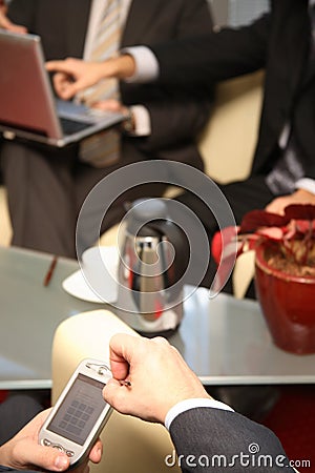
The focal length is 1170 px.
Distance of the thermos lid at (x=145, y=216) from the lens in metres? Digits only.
1.83
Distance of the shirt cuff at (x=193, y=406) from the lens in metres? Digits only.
1.31
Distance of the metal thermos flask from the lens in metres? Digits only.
1.80
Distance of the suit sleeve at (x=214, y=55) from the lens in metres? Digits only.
2.57
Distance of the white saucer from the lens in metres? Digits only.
1.81
